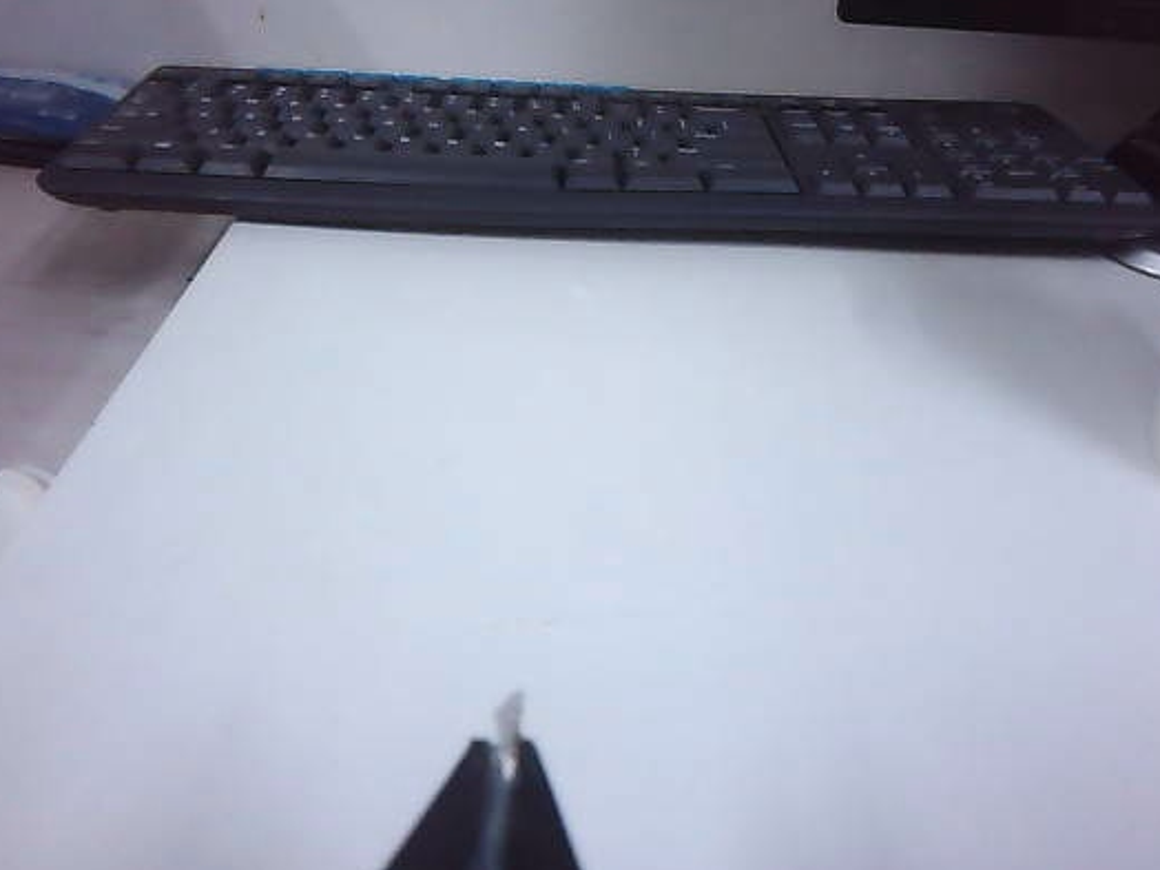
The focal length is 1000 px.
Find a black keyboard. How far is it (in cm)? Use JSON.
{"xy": [587, 149], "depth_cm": 41.5}
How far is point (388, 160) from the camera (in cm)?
39.4
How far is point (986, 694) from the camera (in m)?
0.225
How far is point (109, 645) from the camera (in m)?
0.216
